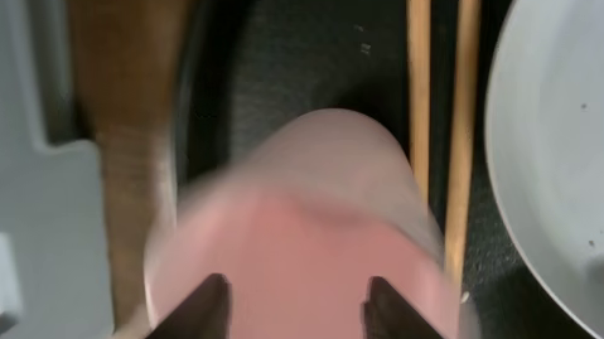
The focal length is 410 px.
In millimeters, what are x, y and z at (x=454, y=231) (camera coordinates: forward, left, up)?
(160, -59, -24)

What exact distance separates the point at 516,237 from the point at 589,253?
0.094 feet

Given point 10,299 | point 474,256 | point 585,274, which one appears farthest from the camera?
point 10,299

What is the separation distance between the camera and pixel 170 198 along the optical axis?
237 millimetres

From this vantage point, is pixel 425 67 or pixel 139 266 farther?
pixel 139 266

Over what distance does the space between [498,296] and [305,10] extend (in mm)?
138

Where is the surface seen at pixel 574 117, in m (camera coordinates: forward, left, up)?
(0.132, -0.088, 0.017)

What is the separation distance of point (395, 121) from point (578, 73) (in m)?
0.061

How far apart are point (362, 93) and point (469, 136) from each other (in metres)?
0.043

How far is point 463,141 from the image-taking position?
0.485ft

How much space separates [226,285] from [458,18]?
114 millimetres

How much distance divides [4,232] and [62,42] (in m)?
0.106

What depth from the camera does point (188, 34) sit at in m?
0.170

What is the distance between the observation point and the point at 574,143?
13.5 cm

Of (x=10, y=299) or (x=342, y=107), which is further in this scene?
(x=10, y=299)

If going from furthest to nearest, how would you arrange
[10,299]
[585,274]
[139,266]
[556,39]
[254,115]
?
[139,266], [10,299], [254,115], [585,274], [556,39]

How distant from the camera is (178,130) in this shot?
0.190 m

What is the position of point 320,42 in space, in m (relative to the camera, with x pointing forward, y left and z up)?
(0.162, -0.008, 0.051)

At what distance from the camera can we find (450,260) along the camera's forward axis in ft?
0.541

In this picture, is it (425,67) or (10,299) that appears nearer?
(425,67)

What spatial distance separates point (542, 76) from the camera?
0.128 m

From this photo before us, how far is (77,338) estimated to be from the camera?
0.275 metres

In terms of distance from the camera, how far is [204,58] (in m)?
0.176
